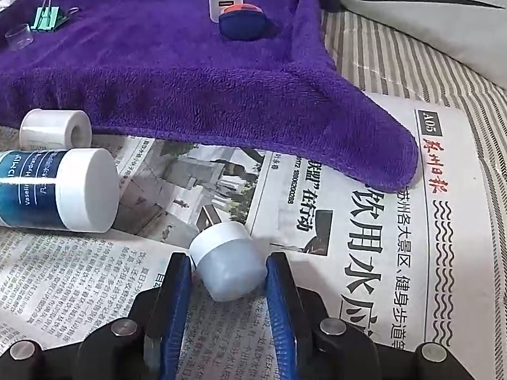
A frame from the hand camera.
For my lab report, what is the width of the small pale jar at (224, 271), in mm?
23
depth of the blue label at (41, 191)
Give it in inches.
4.7
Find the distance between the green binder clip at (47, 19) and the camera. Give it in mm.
284
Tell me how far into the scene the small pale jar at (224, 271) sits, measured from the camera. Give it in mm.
108
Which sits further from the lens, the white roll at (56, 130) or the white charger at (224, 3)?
white charger
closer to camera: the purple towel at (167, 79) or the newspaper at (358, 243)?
newspaper
